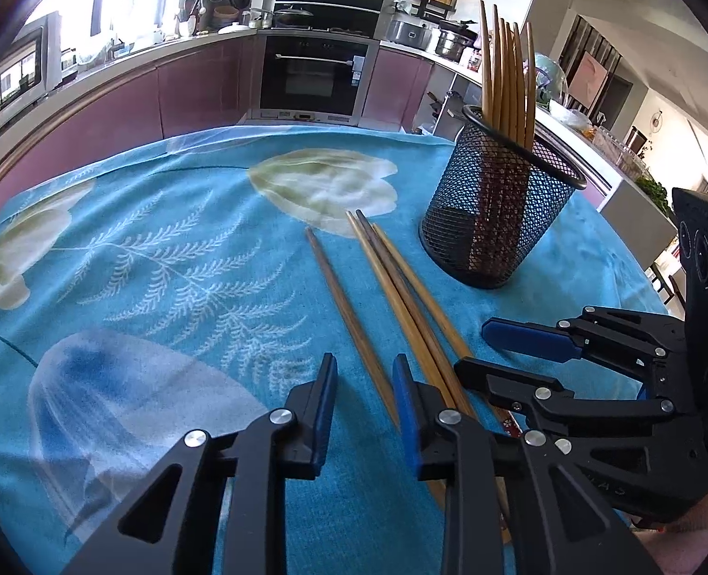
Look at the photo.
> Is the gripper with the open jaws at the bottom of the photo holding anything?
No, its jaws are open and do not appear to be gripping anything.
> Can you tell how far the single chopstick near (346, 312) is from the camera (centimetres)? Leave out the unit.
15.0
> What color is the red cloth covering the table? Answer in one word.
Blue
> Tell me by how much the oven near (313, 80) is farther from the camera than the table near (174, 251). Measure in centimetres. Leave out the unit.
161.0
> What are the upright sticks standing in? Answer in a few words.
a black mesh cup
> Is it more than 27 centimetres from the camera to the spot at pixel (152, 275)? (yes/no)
No.
